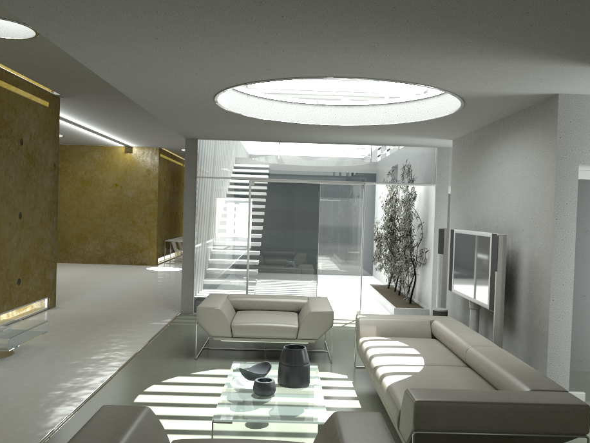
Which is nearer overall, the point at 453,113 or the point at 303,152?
the point at 453,113

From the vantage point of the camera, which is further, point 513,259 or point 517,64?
point 513,259

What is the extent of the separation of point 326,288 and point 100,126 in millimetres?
6453

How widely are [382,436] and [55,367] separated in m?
4.11

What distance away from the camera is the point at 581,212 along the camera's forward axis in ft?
16.7

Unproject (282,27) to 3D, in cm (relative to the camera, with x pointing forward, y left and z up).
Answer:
(338, 7, 114)

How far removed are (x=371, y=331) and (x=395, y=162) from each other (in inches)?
152

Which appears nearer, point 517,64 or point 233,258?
point 517,64

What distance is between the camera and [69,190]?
1592cm

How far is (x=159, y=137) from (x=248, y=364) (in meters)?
9.39

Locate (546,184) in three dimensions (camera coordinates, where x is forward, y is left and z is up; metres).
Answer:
(5.06, -2.23, 0.33)

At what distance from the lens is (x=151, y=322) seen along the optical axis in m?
8.08

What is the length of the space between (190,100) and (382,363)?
314cm

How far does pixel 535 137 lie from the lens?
5326mm

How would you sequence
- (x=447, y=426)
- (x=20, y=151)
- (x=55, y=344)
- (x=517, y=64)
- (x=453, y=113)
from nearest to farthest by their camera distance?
(x=447, y=426), (x=517, y=64), (x=453, y=113), (x=55, y=344), (x=20, y=151)

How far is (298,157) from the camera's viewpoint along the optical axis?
8.84 m

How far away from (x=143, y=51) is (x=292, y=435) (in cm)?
293

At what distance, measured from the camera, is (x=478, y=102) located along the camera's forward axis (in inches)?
211

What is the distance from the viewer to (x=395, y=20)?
10.5 feet

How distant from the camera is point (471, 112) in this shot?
590 centimetres

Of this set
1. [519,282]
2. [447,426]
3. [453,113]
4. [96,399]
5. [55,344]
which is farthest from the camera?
[55,344]

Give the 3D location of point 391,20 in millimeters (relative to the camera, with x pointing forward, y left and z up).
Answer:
(3208, -539, 1121)

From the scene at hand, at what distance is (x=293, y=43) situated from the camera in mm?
3695
